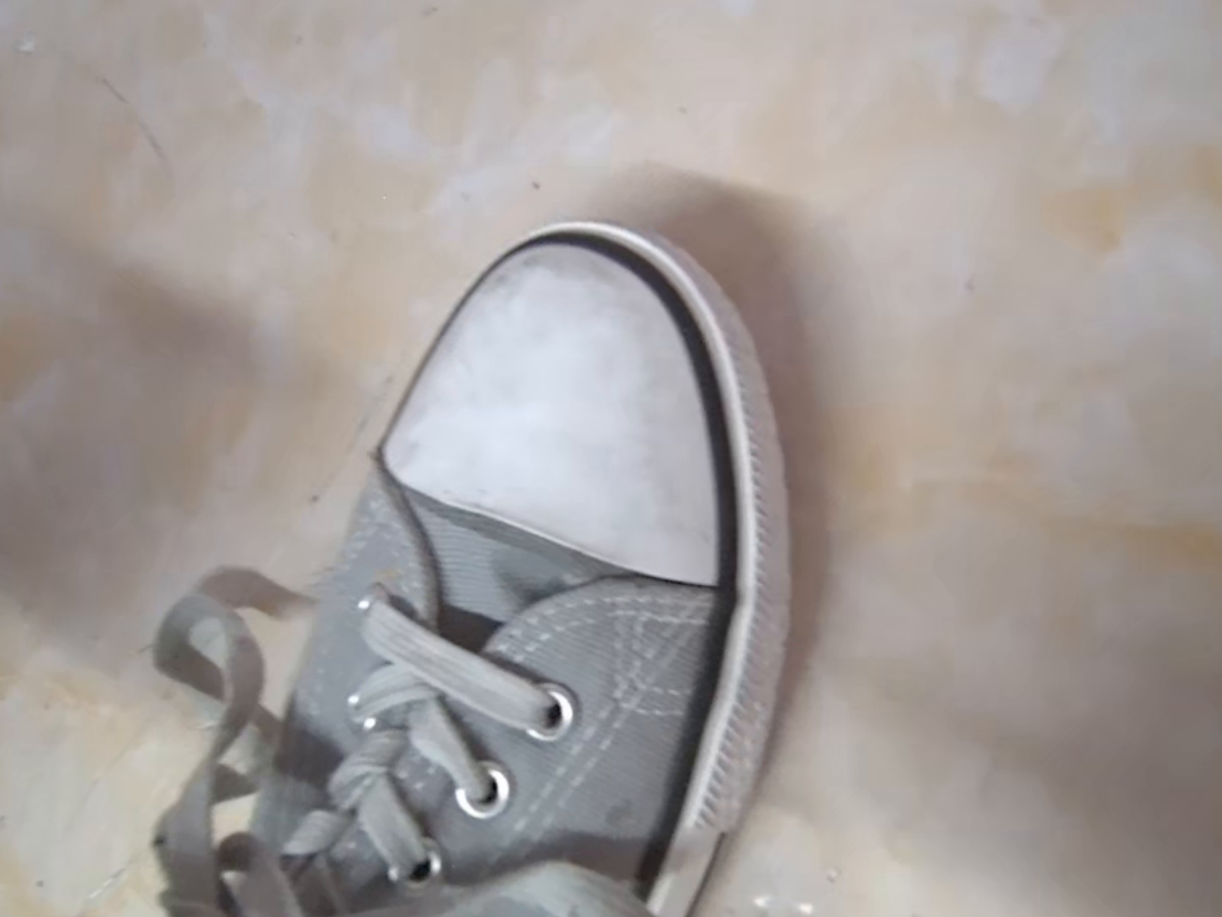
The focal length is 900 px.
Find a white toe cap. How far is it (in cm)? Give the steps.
Position in the image: (553, 418)
Endpoints: (542, 535), (640, 270)
Size in the image = sqrt((640 - 542)^2 + (535 - 270)^2) = 283 px
Real size: about 4.6 cm
Distance = focal length * real size / size in the image = 900 * 4.6 / 283 = 14.6 cm
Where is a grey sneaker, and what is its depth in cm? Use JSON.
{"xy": [526, 719], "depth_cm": 15.3}
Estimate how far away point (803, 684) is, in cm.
17.6
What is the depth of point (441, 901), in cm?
14.8
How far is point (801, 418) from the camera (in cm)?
18.1
